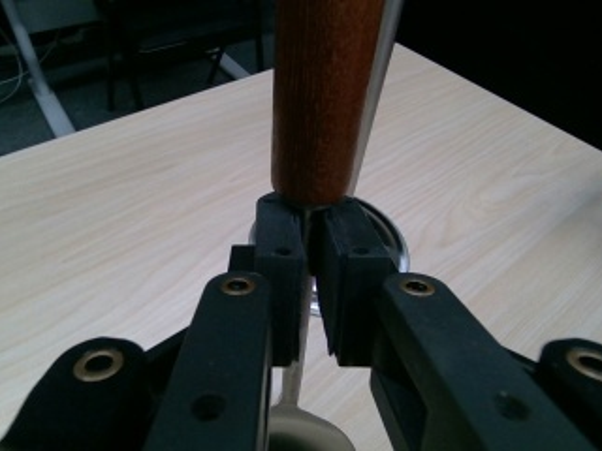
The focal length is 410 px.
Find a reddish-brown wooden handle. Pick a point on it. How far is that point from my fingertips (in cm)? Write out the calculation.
Where the fingertips would meet: at (313, 233), depth ≈ 11.2 cm
Reddish-brown wooden handle: at (328, 29), depth ≈ 7.3 cm
Ahead = object depth − fingertip depth = 7.3 − 11.2 = -3.9 cm
Right of the fingertips ≈ -0.1 cm
Down from the fingertips ≈ -3.7 cm
Straight-line distance = √(ahead² + right² + down²) = √((-3.9)² + (-0.1)² + (-3.7)²) = 5.4 cm
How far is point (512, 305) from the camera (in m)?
0.354
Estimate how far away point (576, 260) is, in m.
0.391
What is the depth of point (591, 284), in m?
0.373
